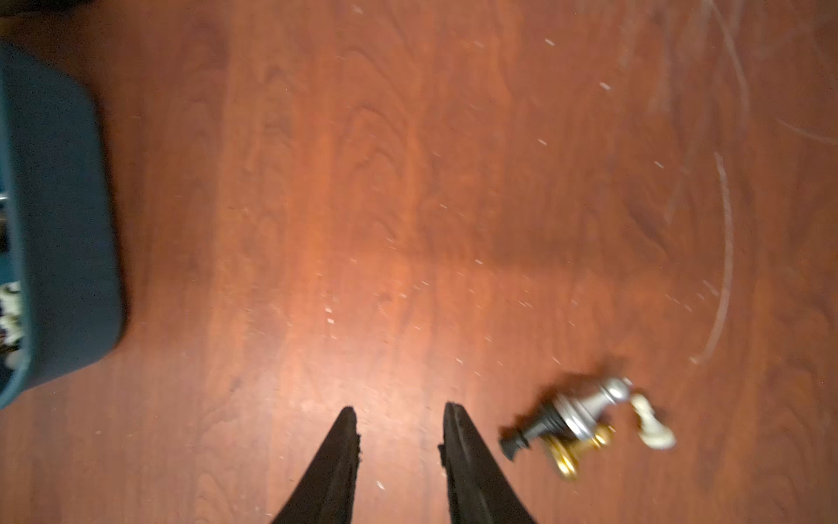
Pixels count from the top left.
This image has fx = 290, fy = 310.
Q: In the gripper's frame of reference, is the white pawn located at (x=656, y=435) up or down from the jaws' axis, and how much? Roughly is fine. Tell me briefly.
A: Looks like 0.07 meters down.
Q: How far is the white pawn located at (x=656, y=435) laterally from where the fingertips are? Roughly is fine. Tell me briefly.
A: Should be 0.14 meters to the right.
